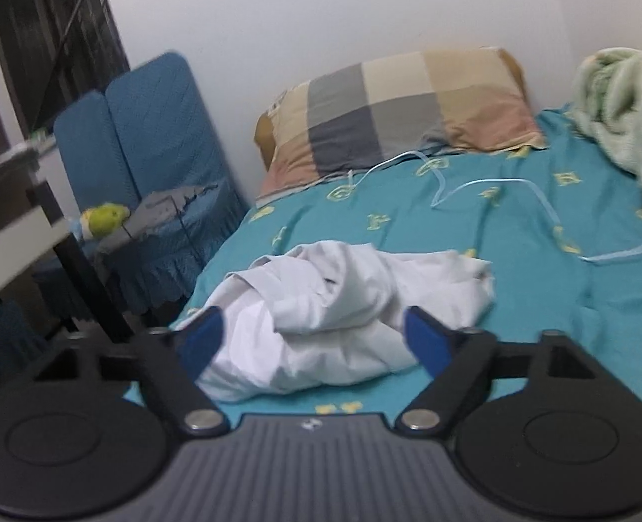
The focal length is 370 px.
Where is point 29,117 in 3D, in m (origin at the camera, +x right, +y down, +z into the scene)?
(-1.521, -0.701, 1.374)

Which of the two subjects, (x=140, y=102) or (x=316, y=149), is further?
(x=140, y=102)

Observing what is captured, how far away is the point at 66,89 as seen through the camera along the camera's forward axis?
1286mm

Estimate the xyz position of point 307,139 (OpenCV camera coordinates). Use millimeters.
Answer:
(-33, -307, 907)

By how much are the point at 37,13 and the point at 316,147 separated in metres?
1.648

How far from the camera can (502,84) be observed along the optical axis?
2.610ft

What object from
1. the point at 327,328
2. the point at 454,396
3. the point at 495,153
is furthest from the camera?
the point at 495,153

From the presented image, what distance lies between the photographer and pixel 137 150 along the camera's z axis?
1199 millimetres

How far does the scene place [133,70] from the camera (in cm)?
109.2

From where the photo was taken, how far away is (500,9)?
2.894ft

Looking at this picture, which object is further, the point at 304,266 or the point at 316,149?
the point at 316,149

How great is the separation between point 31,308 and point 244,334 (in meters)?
1.346

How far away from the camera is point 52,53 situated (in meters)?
1.195

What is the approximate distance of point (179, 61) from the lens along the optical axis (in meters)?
1.099

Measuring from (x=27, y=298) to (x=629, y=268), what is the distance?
5.591 feet

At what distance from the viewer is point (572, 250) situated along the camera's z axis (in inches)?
15.02

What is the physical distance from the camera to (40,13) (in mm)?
1092

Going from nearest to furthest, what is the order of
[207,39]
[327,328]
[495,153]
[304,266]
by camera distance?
[327,328] < [304,266] < [495,153] < [207,39]

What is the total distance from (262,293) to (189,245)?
717 mm

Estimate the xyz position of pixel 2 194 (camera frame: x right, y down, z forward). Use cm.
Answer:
(-67.3, -12.1, 56.0)

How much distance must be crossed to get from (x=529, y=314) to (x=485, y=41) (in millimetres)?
1017

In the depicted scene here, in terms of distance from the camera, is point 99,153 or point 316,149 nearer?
point 316,149

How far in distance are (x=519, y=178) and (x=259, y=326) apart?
0.526 metres
